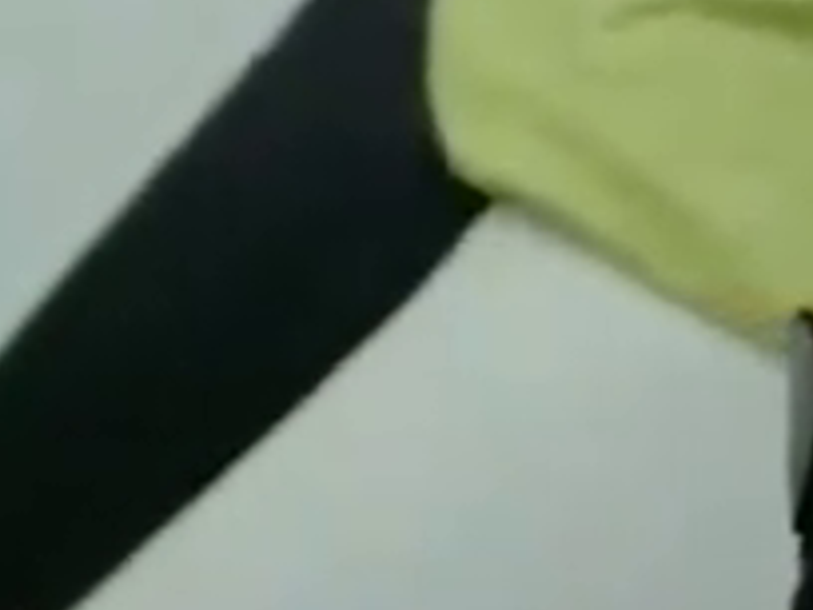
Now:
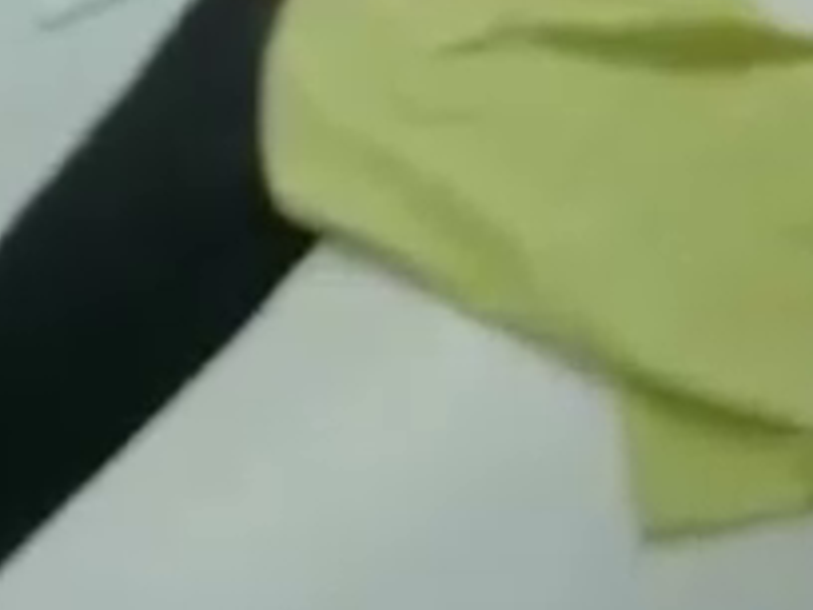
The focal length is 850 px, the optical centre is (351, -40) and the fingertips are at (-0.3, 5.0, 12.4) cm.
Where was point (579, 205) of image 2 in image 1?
[757, 180]
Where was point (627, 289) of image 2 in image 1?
[807, 269]
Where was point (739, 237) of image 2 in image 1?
out of view
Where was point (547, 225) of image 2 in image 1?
[727, 199]
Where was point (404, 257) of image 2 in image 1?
[584, 225]
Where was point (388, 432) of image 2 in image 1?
[567, 410]
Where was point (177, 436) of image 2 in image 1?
[340, 405]
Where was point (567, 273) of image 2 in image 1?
[748, 250]
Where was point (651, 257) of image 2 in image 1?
out of view
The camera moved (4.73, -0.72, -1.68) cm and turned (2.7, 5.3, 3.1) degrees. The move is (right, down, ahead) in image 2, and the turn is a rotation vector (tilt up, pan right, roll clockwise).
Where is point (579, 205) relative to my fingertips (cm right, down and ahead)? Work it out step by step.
In image 1: (757, 180)
Lens distortion: too large to triangulate
Estimated depth: about 34.5 cm
Right of the camera: about 9.8 cm
Down from the camera: about 10.5 cm
Offset = (right, down, depth) - fingertips = (9.8, 10.5, 34.5) - (-0.3, 5.0, 12.4) = (10.1, 5.5, 22.1) cm
Would the fingertips close on that exact spot? no
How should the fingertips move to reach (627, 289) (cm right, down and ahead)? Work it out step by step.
In image 1: (807, 269)
Lens distortion: too large to triangulate
Estimated depth: about 30.5 cm
Right of the camera: about 10.9 cm
Down from the camera: about 13.0 cm
Offset = (right, down, depth) - fingertips = (10.9, 13.0, 30.5) - (-0.3, 5.0, 12.4) = (11.2, 8.0, 18.1) cm
Would the fingertips close on that exact spot? no
